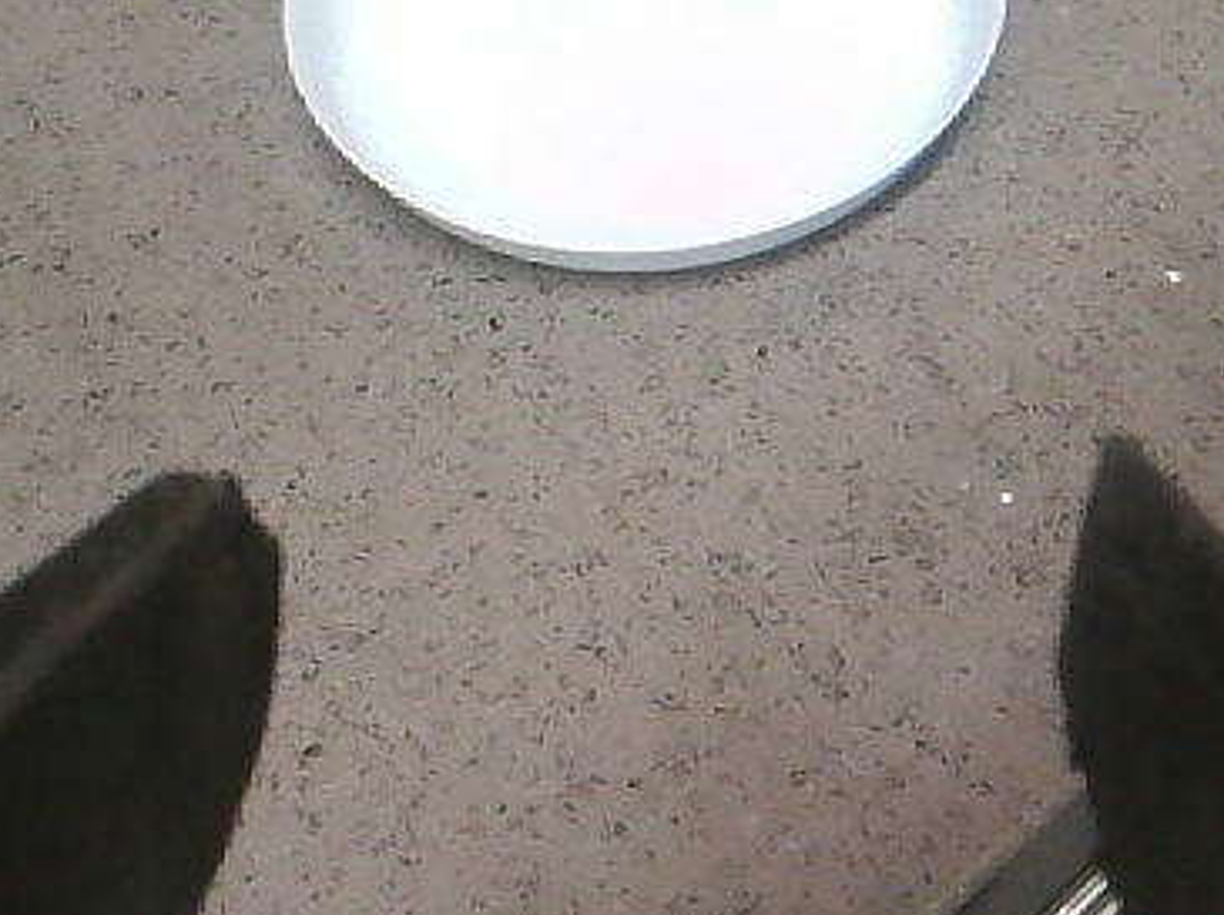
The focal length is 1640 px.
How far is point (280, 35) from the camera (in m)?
0.44
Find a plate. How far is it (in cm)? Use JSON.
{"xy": [638, 11], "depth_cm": 43.4}
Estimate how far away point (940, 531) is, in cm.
34.0
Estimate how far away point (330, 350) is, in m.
0.38
